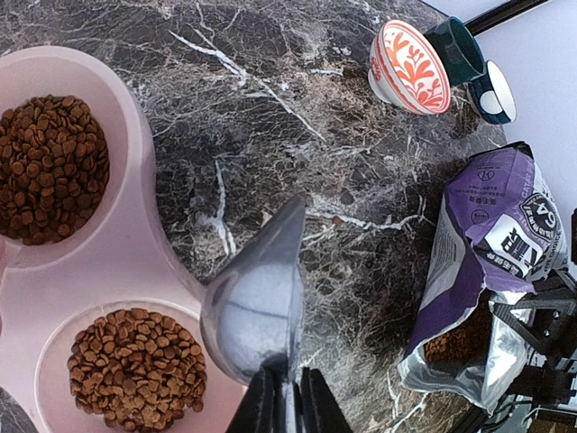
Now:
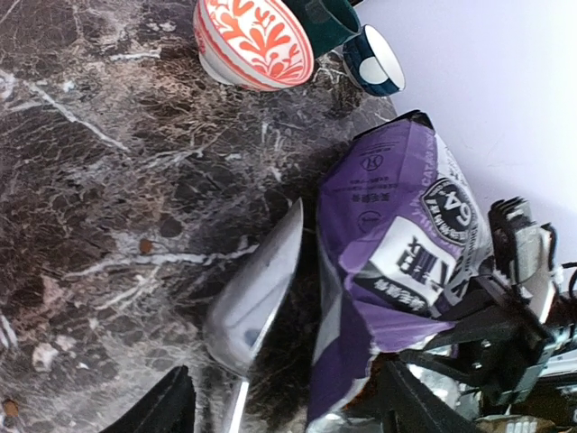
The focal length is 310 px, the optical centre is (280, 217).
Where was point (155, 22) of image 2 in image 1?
[337, 46]
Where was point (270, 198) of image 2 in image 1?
[408, 192]
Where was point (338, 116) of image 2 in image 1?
[460, 137]
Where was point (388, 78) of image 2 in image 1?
[502, 110]
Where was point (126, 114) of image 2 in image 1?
[323, 114]
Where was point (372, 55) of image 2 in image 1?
[492, 89]
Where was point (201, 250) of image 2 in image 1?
[363, 218]
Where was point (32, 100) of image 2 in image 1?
[260, 91]
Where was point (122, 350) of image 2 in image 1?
[304, 273]
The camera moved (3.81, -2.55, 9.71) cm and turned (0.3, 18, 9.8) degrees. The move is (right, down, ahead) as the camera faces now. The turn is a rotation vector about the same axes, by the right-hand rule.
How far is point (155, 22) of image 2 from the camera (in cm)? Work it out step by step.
In image 1: (337, 46)
Lens distortion: too large to triangulate
Estimated depth ≈ 20.9 cm
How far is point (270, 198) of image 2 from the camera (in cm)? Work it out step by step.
In image 1: (408, 192)
Lens distortion: too large to triangulate
Estimated depth ≈ 25.9 cm
